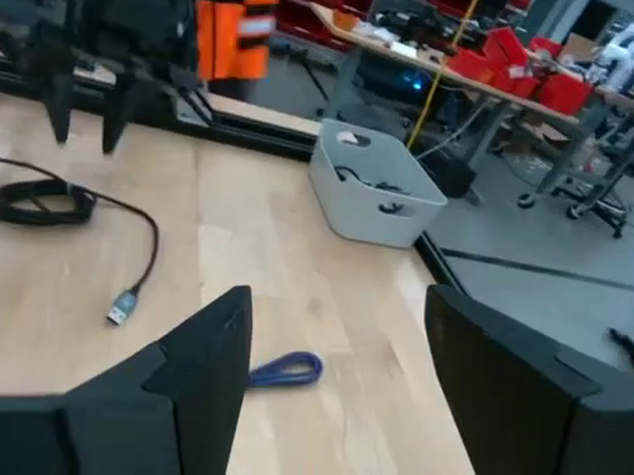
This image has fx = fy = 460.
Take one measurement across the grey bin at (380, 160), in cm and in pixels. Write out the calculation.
True span ≈ 19.1 cm
Edge pixels: (310, 170), (442, 206)
Span in pixels = √((442 - 310)² + (206 - 170)²) = 137 px
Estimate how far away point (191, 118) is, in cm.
64.7
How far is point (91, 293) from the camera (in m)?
0.365
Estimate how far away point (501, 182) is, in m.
3.819
